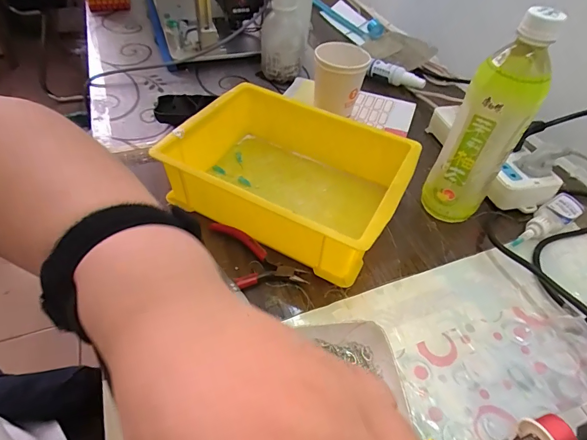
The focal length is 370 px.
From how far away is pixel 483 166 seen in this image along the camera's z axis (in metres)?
0.377

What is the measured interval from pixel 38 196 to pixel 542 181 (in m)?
0.510

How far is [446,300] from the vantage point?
1.210ft

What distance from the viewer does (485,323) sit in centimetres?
35.5

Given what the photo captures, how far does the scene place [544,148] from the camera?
43.3 cm

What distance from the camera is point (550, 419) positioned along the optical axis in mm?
163

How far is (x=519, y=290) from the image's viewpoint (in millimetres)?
379

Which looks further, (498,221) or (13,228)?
(498,221)

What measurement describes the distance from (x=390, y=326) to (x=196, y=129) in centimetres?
29.1

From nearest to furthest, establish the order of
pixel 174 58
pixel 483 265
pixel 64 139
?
pixel 64 139 < pixel 483 265 < pixel 174 58

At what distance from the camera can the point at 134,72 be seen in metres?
0.626

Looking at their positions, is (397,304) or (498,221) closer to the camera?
(397,304)

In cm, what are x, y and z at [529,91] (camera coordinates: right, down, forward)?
(20.3, -11.1, 32.0)

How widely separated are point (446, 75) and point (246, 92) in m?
0.423

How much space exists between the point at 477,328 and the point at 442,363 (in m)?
0.055

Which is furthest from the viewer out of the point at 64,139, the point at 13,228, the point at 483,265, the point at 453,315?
the point at 483,265

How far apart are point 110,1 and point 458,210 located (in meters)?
0.798

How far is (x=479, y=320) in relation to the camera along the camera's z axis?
35.6 cm

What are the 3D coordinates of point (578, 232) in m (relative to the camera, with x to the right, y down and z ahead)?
(0.333, 0.015, 0.436)

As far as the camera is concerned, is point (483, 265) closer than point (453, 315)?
No

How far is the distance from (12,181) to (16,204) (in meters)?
0.022

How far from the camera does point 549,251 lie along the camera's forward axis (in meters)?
0.418

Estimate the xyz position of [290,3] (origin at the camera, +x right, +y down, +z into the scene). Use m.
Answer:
(-0.004, -0.327, 0.561)
